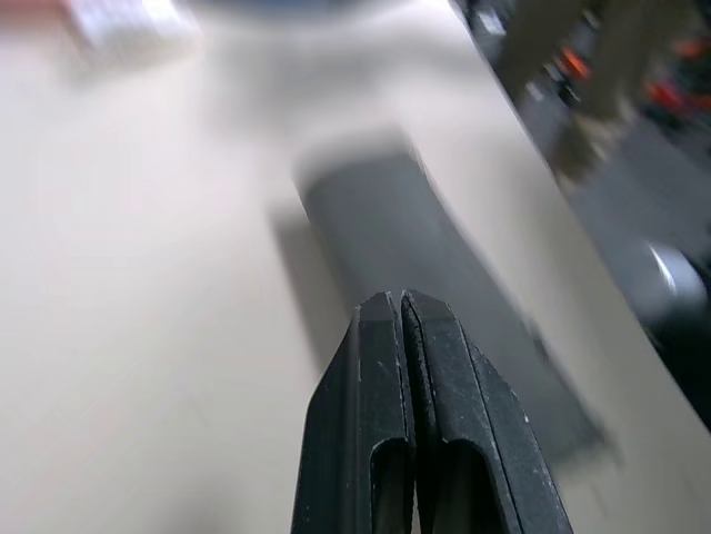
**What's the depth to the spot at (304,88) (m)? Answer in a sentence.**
The z-distance from the camera to the spot at (304,88) is 0.299 metres.

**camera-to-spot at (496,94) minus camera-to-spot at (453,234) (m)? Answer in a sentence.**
Relative to the spot at (453,234), the spot at (496,94) is further back by 0.144 metres.

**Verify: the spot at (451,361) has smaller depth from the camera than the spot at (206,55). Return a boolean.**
true

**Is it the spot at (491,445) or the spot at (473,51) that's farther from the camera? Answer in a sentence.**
Of the spot at (491,445) and the spot at (473,51), the camera is farther from the spot at (473,51).

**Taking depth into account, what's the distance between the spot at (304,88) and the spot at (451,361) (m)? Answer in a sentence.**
The spot at (304,88) and the spot at (451,361) sit about 0.273 metres from each other.

